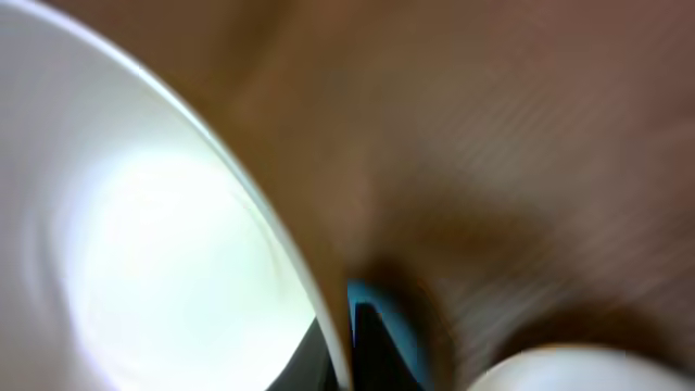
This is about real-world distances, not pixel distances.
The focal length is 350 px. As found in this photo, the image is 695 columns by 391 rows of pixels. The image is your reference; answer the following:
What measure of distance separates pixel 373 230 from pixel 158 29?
298 mm

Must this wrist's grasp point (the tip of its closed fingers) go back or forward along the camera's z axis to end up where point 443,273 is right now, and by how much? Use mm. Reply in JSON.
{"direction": "forward", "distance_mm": 202}

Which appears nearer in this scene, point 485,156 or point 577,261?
point 577,261

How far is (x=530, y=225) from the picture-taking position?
263mm

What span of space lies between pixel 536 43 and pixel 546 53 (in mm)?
11

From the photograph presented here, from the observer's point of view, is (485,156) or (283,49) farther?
(283,49)

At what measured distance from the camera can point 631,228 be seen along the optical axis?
0.762 ft

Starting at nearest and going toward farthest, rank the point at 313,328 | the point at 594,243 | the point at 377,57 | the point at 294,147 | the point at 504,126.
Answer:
1. the point at 313,328
2. the point at 594,243
3. the point at 504,126
4. the point at 377,57
5. the point at 294,147

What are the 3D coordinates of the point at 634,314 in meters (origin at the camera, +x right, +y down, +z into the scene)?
(0.192, 0.080, 0.231)

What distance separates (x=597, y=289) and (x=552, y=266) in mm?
30

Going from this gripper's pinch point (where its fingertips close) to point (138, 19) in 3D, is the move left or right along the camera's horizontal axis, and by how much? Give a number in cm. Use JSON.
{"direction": "left", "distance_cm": 20.0}

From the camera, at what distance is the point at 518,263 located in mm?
267

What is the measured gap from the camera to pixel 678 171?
22.1 centimetres

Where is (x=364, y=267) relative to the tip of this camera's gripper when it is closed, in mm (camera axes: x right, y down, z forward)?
(19, 35, 241)

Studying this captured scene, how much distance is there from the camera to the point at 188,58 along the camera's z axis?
39.7 centimetres

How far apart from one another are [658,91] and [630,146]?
0.037 meters

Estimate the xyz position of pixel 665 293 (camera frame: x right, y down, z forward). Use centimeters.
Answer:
(20.5, 6.4, 22.3)

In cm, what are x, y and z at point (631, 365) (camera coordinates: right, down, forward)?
(18.8, 11.2, 22.9)

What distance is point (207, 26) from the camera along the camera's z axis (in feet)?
1.265

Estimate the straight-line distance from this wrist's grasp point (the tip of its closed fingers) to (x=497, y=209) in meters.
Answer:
0.218

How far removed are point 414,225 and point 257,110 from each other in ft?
0.757

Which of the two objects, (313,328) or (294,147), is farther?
(294,147)

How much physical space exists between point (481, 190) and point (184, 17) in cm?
34.1

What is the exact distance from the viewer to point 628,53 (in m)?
0.235

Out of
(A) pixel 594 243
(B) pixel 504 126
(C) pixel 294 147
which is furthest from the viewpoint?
(C) pixel 294 147

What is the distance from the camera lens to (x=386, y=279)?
12.73 inches

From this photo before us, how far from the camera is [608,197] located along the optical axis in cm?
23.9
